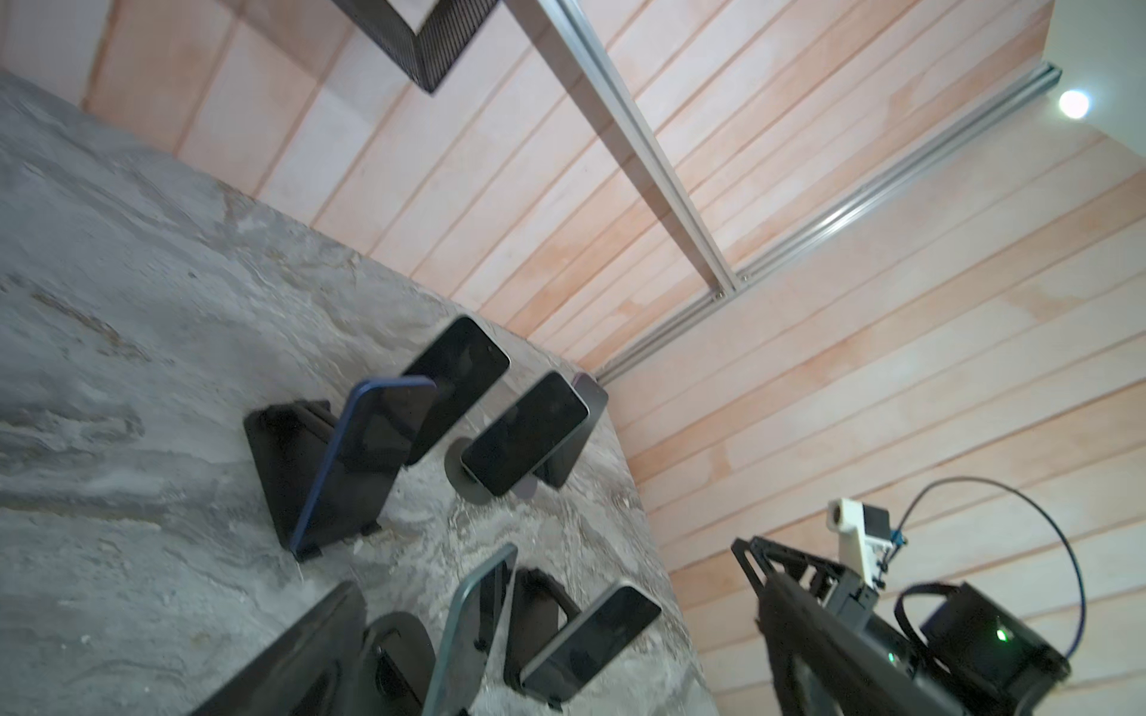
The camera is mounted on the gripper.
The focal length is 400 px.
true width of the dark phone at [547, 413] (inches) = 3
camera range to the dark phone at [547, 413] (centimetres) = 46
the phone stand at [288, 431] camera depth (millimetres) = 356
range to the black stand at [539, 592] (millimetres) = 489
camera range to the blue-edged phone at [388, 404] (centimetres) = 29
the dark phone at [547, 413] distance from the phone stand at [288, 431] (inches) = 10
